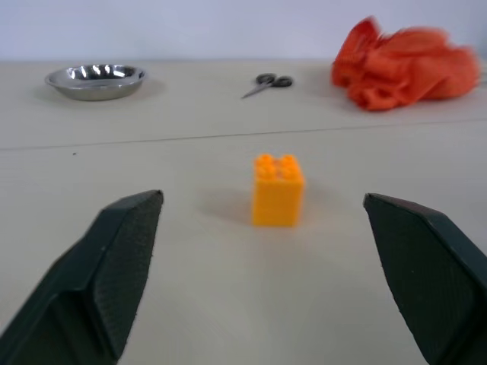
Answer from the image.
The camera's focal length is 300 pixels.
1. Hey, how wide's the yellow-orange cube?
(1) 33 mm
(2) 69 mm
1
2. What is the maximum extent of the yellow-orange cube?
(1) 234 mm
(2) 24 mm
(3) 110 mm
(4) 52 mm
4
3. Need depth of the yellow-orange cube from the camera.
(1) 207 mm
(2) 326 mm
1
